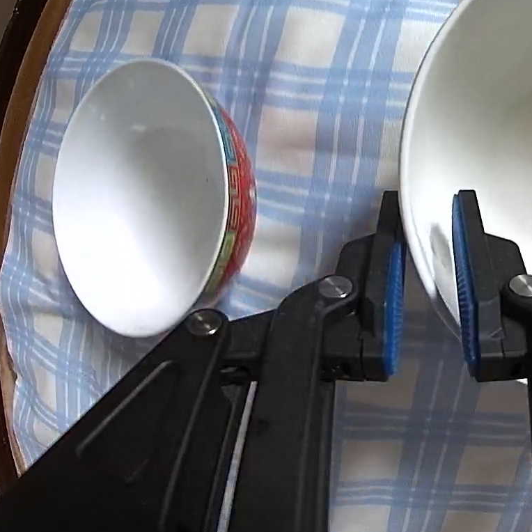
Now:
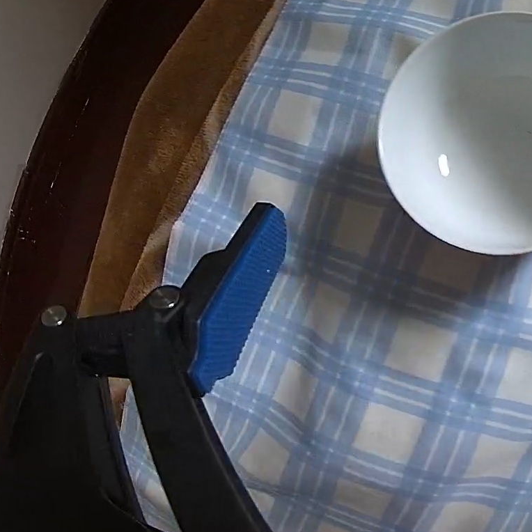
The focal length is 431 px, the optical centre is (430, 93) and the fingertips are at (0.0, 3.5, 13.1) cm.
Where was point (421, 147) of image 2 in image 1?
[98, 217]
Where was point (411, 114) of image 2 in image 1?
[84, 184]
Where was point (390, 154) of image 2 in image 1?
[61, 228]
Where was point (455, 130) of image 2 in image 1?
[133, 191]
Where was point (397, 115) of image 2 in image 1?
[69, 189]
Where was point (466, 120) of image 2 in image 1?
[143, 177]
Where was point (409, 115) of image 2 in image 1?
[82, 185]
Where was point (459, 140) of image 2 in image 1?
[137, 202]
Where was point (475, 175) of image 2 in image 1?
[156, 234]
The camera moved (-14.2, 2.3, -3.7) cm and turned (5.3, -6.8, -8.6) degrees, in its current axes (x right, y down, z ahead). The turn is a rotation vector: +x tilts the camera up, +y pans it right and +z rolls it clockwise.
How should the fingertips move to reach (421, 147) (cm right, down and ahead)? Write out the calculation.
In image 1: (98, 217)
Lens distortion: too large to triangulate
Estimated depth ≈ 20.0 cm
Right of the camera = (x - centre x) × depth / focal length = (421 - 430) × 20.0 / 431 = -0.4 cm
Down from the camera = (y - centre y) × depth / focal length = (147 - 93) × 20.0 / 431 = 2.5 cm
From the fingertips = (right, down, depth) - fingertips = (-0.4, 2.5, 20.0) - (0.0, 3.5, 13.1) = (-0.4, -1.0, 6.9) cm
Between the fingers? no
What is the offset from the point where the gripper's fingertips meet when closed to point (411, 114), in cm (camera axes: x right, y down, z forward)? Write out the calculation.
In image 1: (84, 184)
Lens distortion: too large to triangulate
Estimated depth ≈ 20.0 cm
Right of the camera = (x - centre x) × depth / focal length = (411 - 430) × 20.0 / 431 = -0.9 cm
Down from the camera = (y - centre y) × depth / focal length = (114 - 93) × 20.0 / 431 = 1.0 cm
From the fingertips = (right, down, depth) - fingertips = (-0.9, 1.0, 20.0) - (0.0, 3.5, 13.1) = (-0.9, -2.5, 6.9) cm
Between the fingers? no
